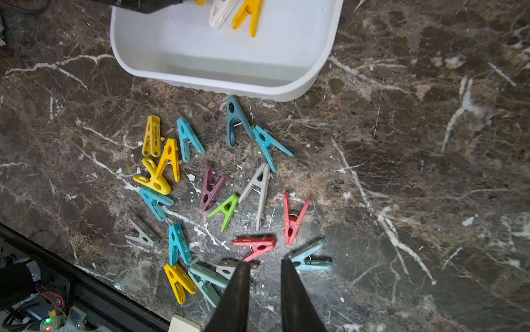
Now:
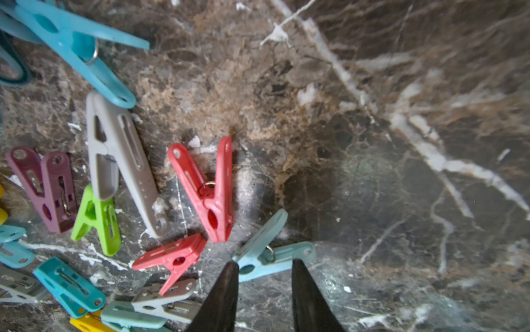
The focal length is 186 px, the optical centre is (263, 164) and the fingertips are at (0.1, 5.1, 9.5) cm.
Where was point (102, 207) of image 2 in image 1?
[234, 206]
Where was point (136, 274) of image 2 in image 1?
[222, 250]
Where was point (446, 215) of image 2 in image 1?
[397, 269]
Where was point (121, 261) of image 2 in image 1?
[218, 239]
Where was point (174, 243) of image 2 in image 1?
[259, 238]
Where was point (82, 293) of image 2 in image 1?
[184, 250]
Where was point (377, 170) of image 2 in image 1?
[369, 236]
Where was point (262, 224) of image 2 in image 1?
[308, 244]
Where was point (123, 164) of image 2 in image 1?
[262, 193]
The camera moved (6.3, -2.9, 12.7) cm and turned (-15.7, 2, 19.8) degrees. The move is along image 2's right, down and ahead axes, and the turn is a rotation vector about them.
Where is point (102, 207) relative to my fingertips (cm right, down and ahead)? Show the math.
In image 1: (234, 206)
Lens distortion: small
Without the rotation = (234, 206) rotated by (15.7, -2, -19.8) degrees = (235, 164)
Parallax in x = 235 - 102 = 133 px
Pixels from centre = 235 - 263 = -28 px
Depth = (focal length · move right - pixels from centre · move ahead) / parallax = (186 · 6.3 - (-28) · 12.7) / 133 = (1171.8 - (-355.6)) / 133 = 1527.4 / 133 = 11.5 cm
Right of the camera ≈ -10.0 cm
Down from the camera ≈ 2.5 cm
From the fingertips = (right, down, depth) - fingertips = (-10.0, 2.5, 11.5) - (0.1, 5.1, 9.5) = (-10.1, -2.6, 2.0) cm
Between the fingers? no
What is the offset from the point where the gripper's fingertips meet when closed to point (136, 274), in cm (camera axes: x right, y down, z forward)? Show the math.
In image 1: (222, 250)
Lens distortion: small
Without the rotation = (222, 250) rotated by (15.7, -2, -19.8) degrees = (240, 204)
Parallax in x = 240 - 136 = 104 px
Pixels from centre = 240 - 263 = -23 px
Depth = (focal length · move right - pixels from centre · move ahead) / parallax = (186 · 6.3 - (-23) · 12.7) / 104 = (1171.8 - (-292.1)) / 104 = 1463.9 / 104 = 14.1 cm
Right of the camera ≈ -9.7 cm
Down from the camera ≈ 7.8 cm
From the fingertips = (right, down, depth) - fingertips = (-9.7, 7.8, 14.1) - (0.1, 5.1, 9.5) = (-9.8, 2.7, 4.6) cm
Between the fingers? no
